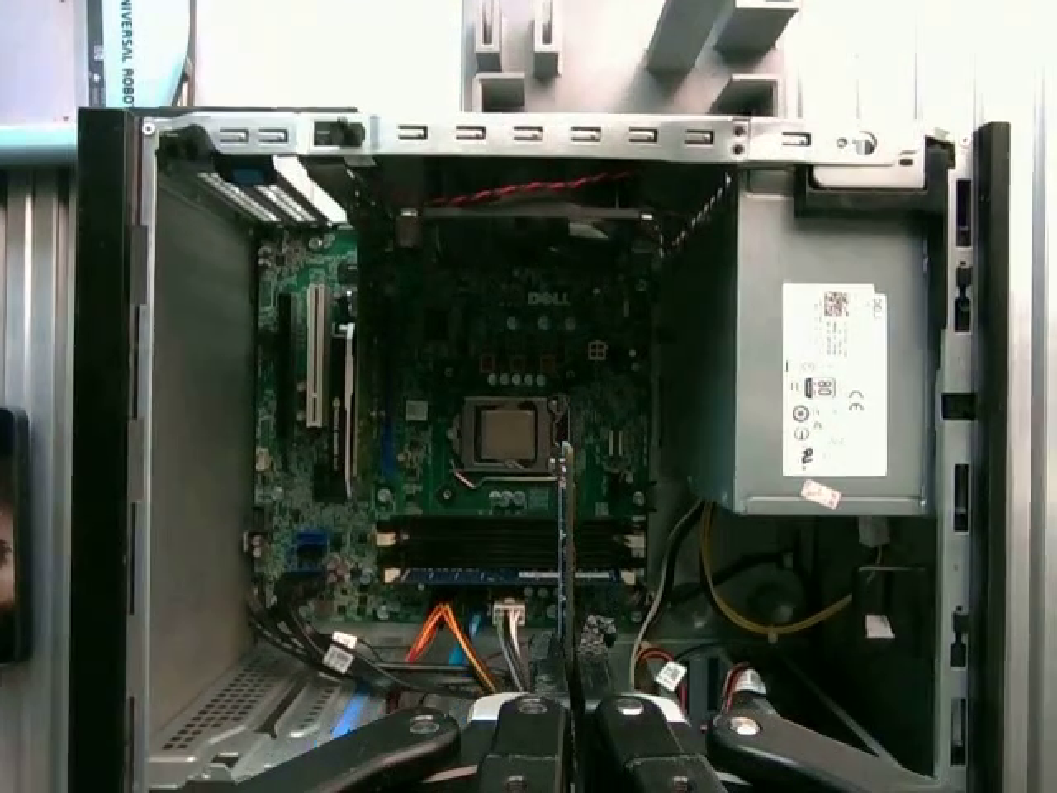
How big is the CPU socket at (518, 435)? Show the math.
True span: about 5.5 cm
Edge pixels: (461, 434), (552, 437)
Span in pixels = sqrt((552 - 461)^2 + (437 - 434)^2) = 91 px
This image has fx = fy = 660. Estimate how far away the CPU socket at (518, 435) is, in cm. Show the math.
Depth = focal length * true span / span in pixels = 660 * 5.5 / 91 = 39.9 cm
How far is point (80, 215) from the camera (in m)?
0.247
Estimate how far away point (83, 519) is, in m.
0.248
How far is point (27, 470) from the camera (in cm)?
40.9
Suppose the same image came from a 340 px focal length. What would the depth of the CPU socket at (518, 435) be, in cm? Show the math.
Depth = focal length * true span / span in pixels = 340 * 5.5 / 91 = 20.5 cm
